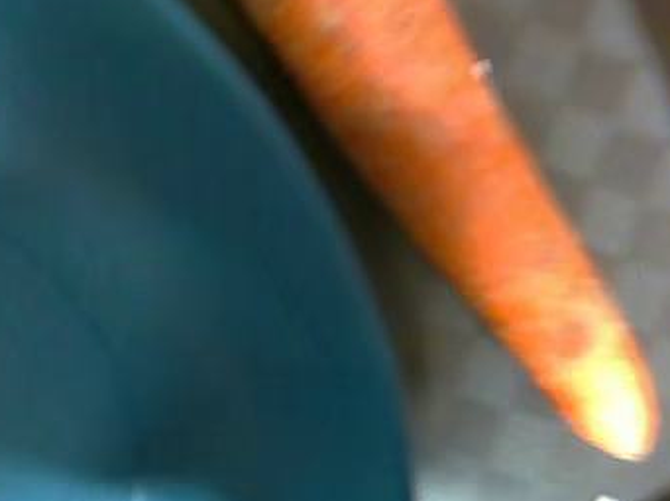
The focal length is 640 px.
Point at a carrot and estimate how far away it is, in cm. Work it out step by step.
Position in the image: (368, 40)
Edge pixels: (414, 235), (530, 154)
Size in the image = sqrt((530 - 414)^2 + (235 - 154)^2) = 141 px
Physical size: about 2.4 cm
Distance = focal length * physical size / size in the image = 640 * 2.4 / 141 = 10.9 cm
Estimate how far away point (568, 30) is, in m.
0.129
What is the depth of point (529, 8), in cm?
12.8
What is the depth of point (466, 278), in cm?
11.6
